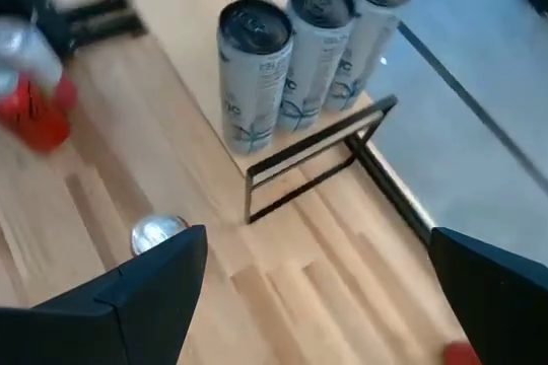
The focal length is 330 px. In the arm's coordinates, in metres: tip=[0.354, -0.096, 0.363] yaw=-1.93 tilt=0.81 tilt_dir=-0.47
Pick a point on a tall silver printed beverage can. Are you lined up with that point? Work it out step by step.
Tall silver printed beverage can: pixel (254, 31)
Where the gripper would land if lowered vertically: (271, 311)
Error right in the picture ≈ -0.035 m
Error up in the picture ≈ 0.166 m
Picture right, in the arm's axes = (cos(yaw), sin(yaw)) = (cos(-1.93), sin(-1.93)) = (-0.352, -0.936)
Picture up, in the arm's axes = (-sin(yaw), cos(yaw)) = (0.936, -0.352)
Move = error right * picture right + error up * picture up = -0.035 * (-0.352, -0.936) + 0.166 * (0.936, -0.352) = (0.168, -0.026) m
New position = tip + move = (0.354, -0.096) + (0.168, -0.026) = (0.522, -0.122) m
Length of the move = sqrt(0.168^2 + (-0.026)^2) = 0.170 m
Lined up (within 0.02 m)? 0.170 >= 0.02, so no
